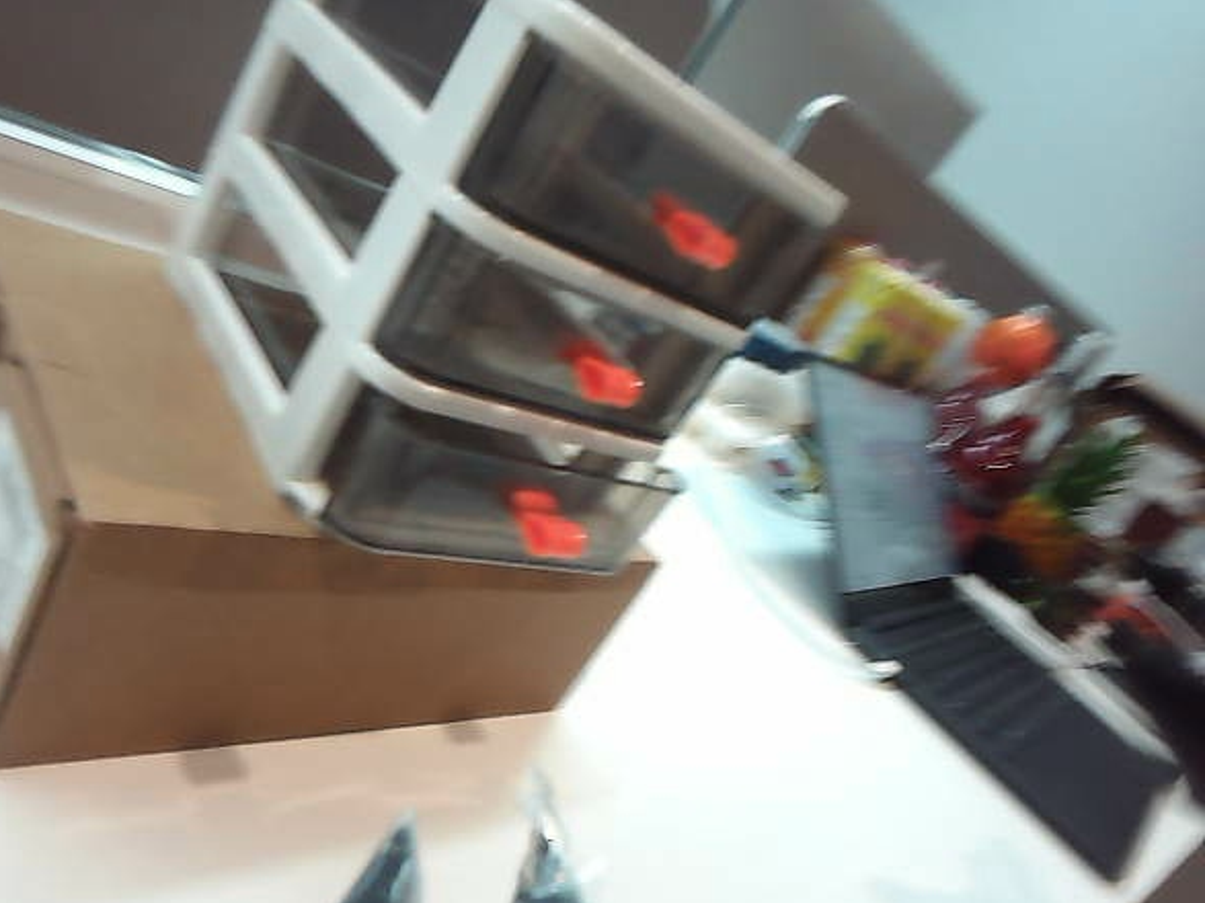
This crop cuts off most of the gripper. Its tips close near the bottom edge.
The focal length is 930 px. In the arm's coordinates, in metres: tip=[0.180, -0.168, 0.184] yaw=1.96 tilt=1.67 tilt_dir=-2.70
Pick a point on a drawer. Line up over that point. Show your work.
Drawer: at (421, 483)
Where the gripper would land: below the image
Error right in the image ≈ -0.016 m
Error up in the image ≈ 0.190 m
Image right, in the arm's axes = (cos(yaw), sin(yaw)) = (cos(1.96), sin(1.96)) = (-0.379, 0.925)
Image up, in the arm's axes = (-sin(yaw), cos(yaw)) = (-0.925, -0.379)
Move = error right × image right + error up × image up = -0.016 × (-0.379, 0.925) + 0.190 × (-0.925, -0.379) = (-0.170, -0.087) m
Goal = tip + move = (0.180, -0.168) + (-0.170, -0.087) = (0.010, -0.255) m
Distance to move = √((-0.170)² + (-0.087)²) = 0.191 m
Lined up to begin with (within 0.02 m)? 0.191 ≥ 0.02, so no
